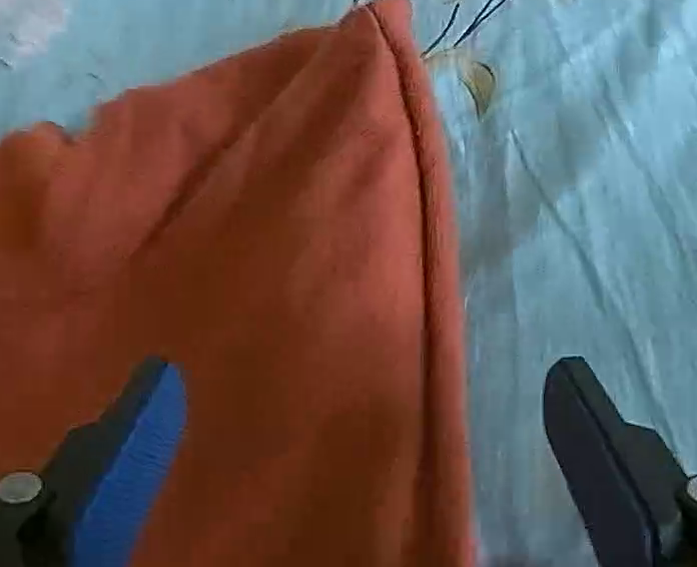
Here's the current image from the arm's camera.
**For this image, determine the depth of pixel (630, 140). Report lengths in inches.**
6.3 in

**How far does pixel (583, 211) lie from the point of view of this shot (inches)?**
6.3 in

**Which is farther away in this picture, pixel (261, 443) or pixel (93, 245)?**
Pixel (93, 245)

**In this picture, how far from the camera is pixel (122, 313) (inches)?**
8.7 in

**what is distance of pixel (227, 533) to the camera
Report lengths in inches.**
6.1 in

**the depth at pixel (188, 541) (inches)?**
6.3 in

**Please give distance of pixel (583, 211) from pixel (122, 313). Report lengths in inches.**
6.5 in

